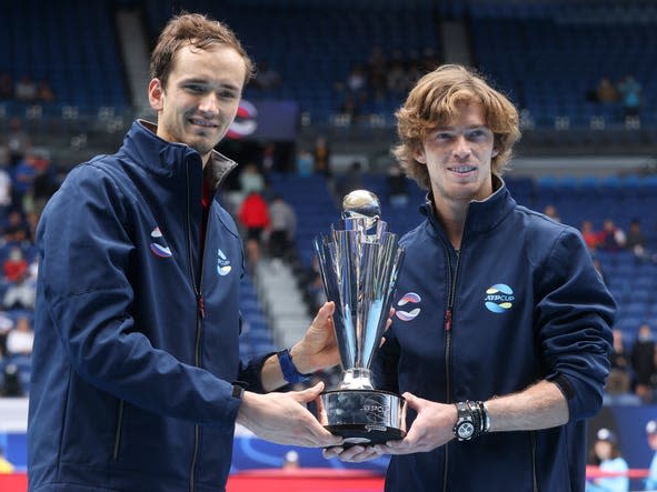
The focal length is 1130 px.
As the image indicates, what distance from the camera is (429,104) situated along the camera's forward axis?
3.12 metres

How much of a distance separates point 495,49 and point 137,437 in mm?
21176

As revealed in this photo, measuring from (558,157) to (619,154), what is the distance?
3.65ft

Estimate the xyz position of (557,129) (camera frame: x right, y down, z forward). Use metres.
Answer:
(4.12, -2.10, 20.30)

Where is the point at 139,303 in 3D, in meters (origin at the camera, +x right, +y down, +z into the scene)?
(-0.47, 0.14, 2.82)

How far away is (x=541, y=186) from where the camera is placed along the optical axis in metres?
18.1

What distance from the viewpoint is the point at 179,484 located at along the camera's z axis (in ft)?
9.07

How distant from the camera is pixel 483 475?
292cm

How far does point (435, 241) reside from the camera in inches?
126

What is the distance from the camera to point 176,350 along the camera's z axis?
286 centimetres

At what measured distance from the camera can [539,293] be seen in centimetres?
300

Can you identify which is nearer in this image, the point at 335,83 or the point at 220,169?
the point at 220,169

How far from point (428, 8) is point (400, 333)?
2251 cm

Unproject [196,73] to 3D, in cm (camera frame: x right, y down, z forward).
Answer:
(-35, -46, 300)

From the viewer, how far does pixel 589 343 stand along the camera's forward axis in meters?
2.87

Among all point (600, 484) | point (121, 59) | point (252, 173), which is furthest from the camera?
point (121, 59)

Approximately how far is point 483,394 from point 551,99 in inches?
759

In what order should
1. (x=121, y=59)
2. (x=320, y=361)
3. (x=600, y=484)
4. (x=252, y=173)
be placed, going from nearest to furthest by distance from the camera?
(x=320, y=361) → (x=600, y=484) → (x=252, y=173) → (x=121, y=59)

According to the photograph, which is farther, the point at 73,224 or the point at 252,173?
the point at 252,173

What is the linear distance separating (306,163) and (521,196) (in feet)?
11.4

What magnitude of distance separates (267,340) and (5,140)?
7799mm

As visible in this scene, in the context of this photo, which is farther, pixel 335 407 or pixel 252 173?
pixel 252 173

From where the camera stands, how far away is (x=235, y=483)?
5.53 metres
